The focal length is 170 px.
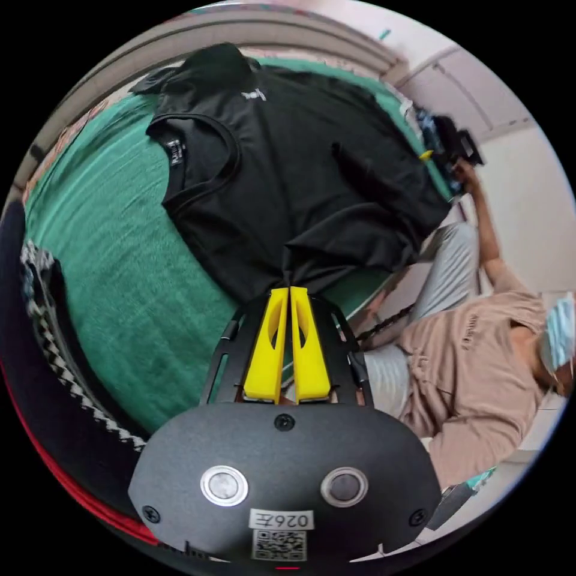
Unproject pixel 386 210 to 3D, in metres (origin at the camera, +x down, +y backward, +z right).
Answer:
(-0.171, -0.289, 0.195)

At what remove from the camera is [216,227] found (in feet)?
0.71

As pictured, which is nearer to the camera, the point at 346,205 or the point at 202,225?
the point at 202,225

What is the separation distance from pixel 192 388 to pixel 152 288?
16.6cm

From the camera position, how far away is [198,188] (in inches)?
7.52

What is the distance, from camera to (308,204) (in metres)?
0.26

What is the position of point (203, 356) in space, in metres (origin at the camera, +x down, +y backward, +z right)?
(0.093, -0.223, -0.130)

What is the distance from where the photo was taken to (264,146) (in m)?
0.23

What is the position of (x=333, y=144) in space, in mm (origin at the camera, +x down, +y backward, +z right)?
(-325, -277, 93)

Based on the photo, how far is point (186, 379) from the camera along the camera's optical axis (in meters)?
0.21

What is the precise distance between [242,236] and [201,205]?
0.246 ft

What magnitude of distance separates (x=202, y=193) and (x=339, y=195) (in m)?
0.24

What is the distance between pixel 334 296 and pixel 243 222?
7.52 inches

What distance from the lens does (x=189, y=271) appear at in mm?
219

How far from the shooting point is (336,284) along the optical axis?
288 mm

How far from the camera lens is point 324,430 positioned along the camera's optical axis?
0.04 m

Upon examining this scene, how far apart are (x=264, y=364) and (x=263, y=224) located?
221mm

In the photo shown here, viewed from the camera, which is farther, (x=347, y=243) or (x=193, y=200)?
(x=347, y=243)

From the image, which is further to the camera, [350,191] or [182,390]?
[350,191]

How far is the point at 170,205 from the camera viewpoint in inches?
7.23

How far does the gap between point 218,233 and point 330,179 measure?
23.2cm
